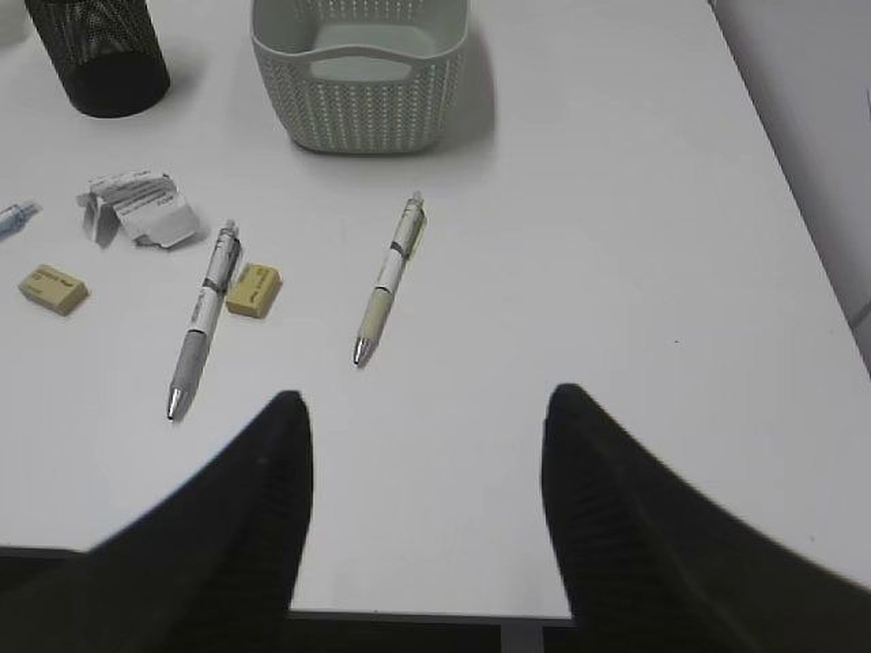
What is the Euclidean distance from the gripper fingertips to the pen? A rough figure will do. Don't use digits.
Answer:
Thirty centimetres
